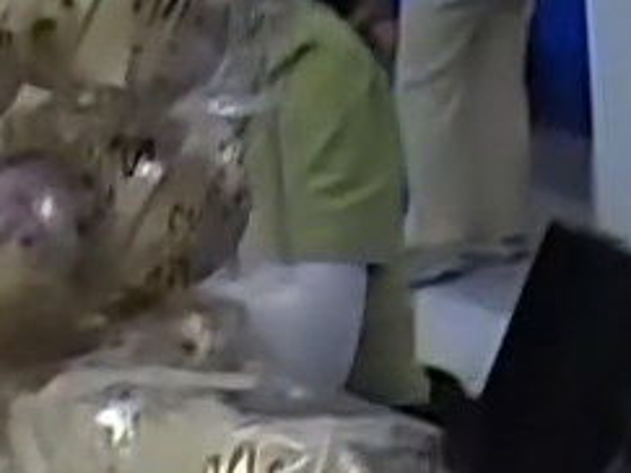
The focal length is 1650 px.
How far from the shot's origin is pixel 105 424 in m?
0.383

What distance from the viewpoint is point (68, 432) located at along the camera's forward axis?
14.96 inches

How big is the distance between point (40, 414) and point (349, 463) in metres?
0.085

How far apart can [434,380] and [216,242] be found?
101.3 centimetres

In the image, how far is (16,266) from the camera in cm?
41.9

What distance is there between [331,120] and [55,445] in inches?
37.60

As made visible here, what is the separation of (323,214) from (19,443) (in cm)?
82.7

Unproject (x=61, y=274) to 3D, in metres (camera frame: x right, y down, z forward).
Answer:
(-0.070, 0.010, 0.452)

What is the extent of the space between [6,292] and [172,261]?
0.053 m

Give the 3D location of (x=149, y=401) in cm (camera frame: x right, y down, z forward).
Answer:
(-3.9, 3.9, 39.0)

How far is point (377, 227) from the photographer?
1.271 metres

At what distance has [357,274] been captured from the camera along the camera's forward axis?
1168mm

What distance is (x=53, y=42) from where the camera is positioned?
1.367ft

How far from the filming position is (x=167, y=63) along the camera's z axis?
42.3 centimetres

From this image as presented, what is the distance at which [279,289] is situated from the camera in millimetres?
1075

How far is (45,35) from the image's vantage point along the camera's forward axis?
1.354ft

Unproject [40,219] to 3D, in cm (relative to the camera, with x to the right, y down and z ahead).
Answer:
(-7.4, -0.5, 44.2)
